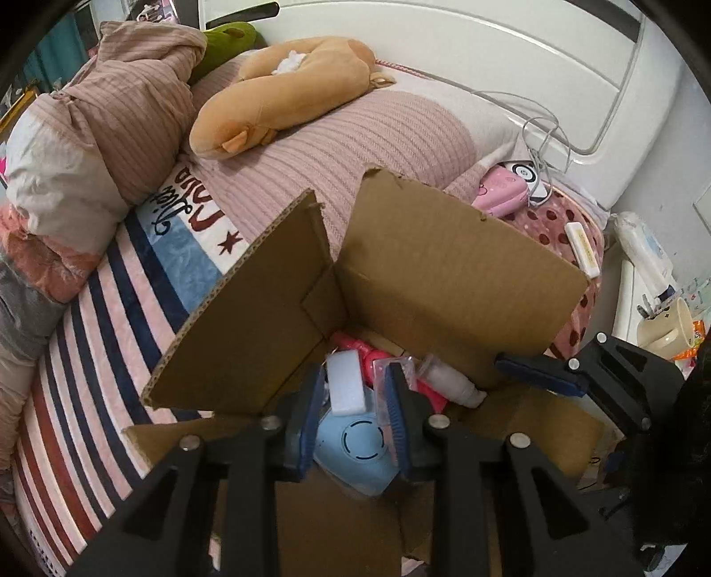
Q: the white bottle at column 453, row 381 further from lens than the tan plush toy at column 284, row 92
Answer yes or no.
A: no
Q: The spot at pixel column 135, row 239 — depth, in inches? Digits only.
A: 14.1
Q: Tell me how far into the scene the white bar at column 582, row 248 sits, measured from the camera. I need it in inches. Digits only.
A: 10.8
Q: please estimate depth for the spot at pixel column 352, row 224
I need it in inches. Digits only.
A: 6.5
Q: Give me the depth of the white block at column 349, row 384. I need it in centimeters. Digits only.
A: 20.9
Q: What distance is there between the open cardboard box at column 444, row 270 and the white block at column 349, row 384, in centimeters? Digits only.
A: 11.8
